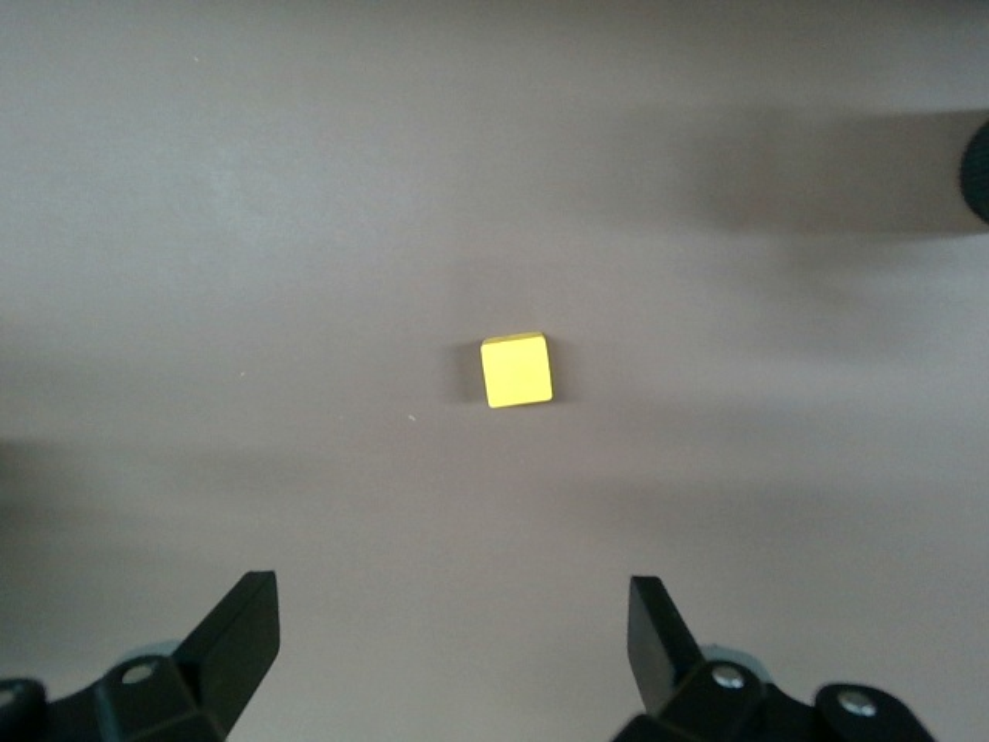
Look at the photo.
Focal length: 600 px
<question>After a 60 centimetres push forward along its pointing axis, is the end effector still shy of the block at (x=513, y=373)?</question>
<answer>No.</answer>
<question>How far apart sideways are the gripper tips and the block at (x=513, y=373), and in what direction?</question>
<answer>Right by 2.5 centimetres.</answer>
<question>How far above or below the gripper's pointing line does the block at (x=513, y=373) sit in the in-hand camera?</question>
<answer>Up by 2.6 centimetres.</answer>
